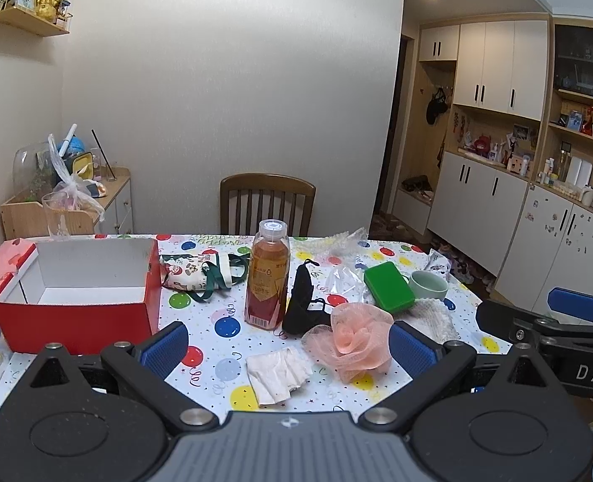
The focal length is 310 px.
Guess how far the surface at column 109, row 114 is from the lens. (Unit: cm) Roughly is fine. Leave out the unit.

110

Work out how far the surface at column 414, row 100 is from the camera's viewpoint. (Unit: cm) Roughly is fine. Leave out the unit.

291

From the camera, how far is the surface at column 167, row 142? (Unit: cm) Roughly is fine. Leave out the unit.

124

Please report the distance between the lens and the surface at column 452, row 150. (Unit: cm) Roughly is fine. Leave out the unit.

255

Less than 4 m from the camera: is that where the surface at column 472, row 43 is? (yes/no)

Yes

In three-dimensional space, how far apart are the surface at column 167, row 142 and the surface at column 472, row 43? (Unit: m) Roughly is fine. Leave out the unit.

2.55

